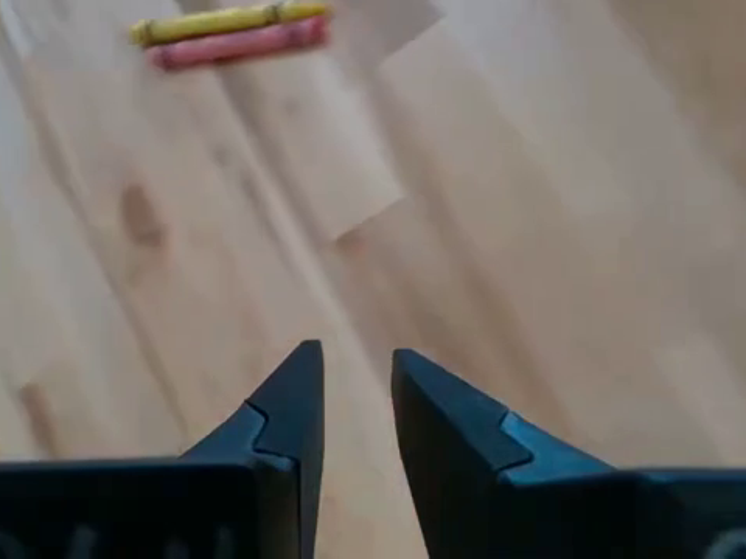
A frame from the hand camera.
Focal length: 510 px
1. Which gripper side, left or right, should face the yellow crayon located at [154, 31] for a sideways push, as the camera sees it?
left
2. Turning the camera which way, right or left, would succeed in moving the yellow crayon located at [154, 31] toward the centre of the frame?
left
